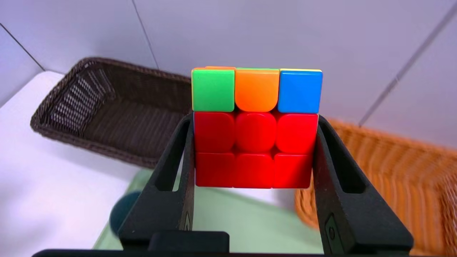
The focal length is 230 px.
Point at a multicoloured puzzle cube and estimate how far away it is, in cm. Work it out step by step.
Location: (255, 142)
Edges: (194, 126), (316, 129)
Size in pixels = √((316 − 194)² + (129 − 126)²) = 122 px
Physical size ≈ 6.0 cm
Depth = focal length × physical size / size in pixels = 230 × 6.0 / 122 = 11.3 cm
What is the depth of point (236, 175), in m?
0.120
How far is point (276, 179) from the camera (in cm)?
12.0
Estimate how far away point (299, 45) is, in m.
0.331
